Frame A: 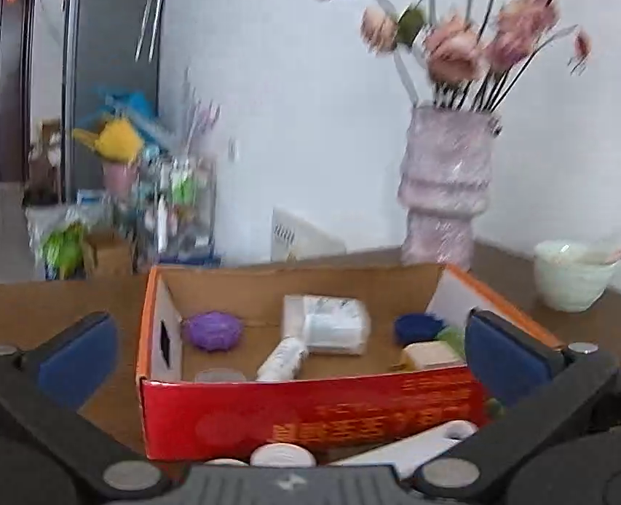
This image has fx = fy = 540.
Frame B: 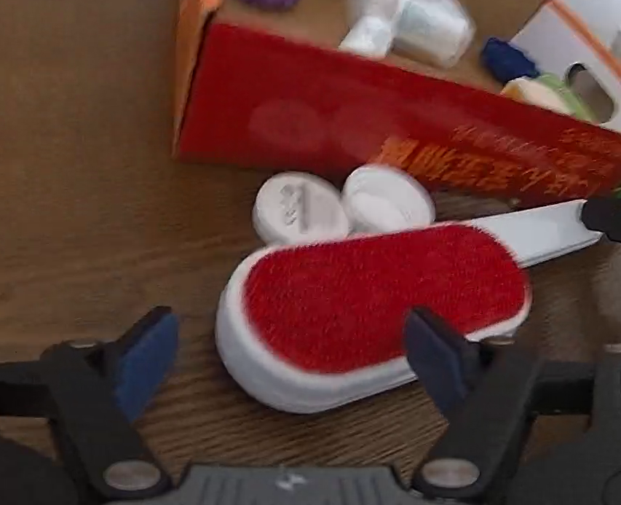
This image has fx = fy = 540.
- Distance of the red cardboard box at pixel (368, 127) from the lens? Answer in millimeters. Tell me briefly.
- Estimated at 230 millimetres.
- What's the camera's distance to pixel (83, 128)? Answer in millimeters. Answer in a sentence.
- It's roughly 219 millimetres from the lens.
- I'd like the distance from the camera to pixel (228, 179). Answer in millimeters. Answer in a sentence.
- The camera is 232 millimetres from pixel (228, 179).
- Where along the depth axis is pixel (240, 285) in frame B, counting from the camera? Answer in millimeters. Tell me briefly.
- Somewhere near 168 millimetres.
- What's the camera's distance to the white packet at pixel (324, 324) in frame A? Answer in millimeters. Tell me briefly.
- Maybe 519 millimetres.
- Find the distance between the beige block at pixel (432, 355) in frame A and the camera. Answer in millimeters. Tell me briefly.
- 475 millimetres.
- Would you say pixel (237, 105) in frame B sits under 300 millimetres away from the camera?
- Yes.
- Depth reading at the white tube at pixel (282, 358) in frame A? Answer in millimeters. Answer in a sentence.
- Its depth is about 470 millimetres.
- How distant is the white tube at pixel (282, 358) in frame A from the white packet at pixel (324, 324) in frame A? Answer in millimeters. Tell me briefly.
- Straight line: 66 millimetres.
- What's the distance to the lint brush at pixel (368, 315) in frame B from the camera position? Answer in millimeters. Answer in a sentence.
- It's 175 millimetres away.
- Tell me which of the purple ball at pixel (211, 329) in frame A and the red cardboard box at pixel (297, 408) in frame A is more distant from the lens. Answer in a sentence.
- The purple ball is the farther one.
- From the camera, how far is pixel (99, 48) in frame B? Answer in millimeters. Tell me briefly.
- Roughly 258 millimetres from the viewpoint.
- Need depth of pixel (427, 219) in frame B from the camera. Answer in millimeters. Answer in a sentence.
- The camera is 239 millimetres from pixel (427, 219) in frame B.
